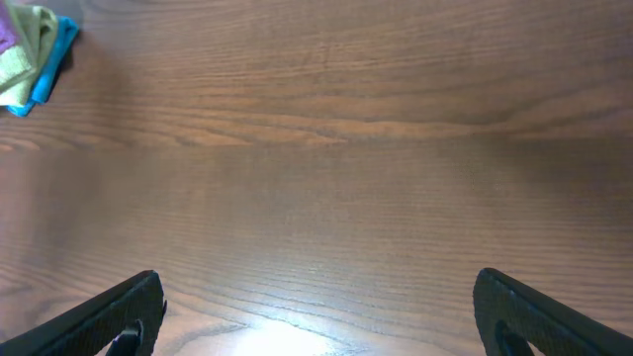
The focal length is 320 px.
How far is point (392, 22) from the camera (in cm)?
32.8
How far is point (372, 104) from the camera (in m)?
0.314
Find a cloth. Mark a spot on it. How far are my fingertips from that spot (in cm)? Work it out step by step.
Where the fingertips would meet: at (312, 294), depth ≈ 9.5 cm
Cloth: at (66, 26), depth ≈ 48.1 cm
Forward = object depth - fingertip depth = 48.1 - 9.5 = 38.6 cm
Right of the fingertips ≈ -37.3 cm
Down from the fingertips ≈ -26.3 cm
Distance = √(forward² + right² + down²) = √(38.6² + (-37.3)² + (-26.3)²) = 59.8 cm
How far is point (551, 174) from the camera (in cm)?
25.2
